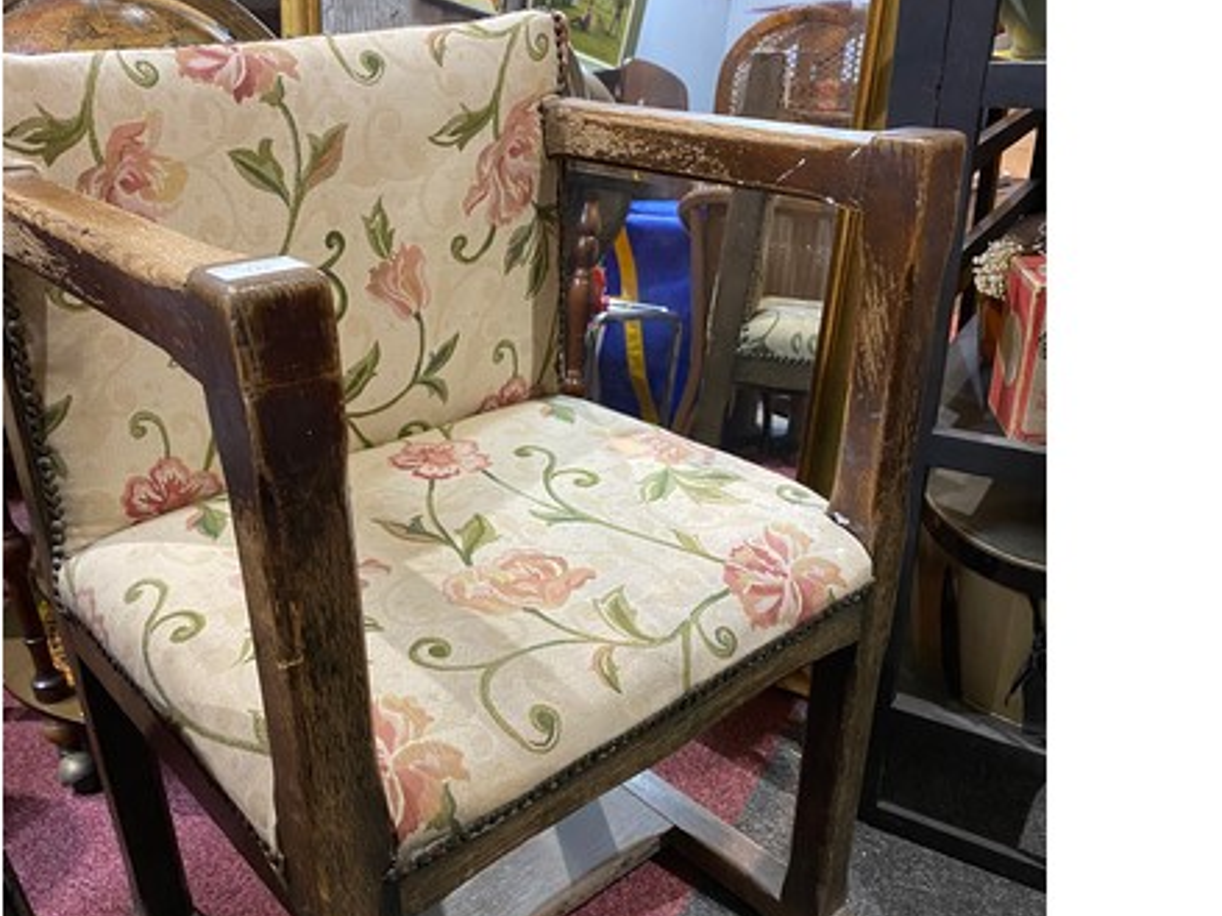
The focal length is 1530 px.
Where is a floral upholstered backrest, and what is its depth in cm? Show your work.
Position in the image: (310, 193)
Edges: (20, 332), (538, 137)
Size in pixels = √((538 - 20)² + (332 - 137)²) = 553 px
True size ≈ 44.0 cm
Depth = focal length · true size / size in pixels = 1530 · 44.0 / 553 = 121.7 cm
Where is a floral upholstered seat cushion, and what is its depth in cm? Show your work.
Position in the image: (488, 605)
Edges: (126, 666), (855, 544)
Size in pixels = √((855 - 126)² + (666 - 544)²) = 739 px
True size ≈ 53.5 cm
Depth = focal length · true size / size in pixels = 1530 · 53.5 / 739 = 110.8 cm
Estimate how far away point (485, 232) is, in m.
1.330
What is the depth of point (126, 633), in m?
1.084
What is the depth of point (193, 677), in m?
1.022
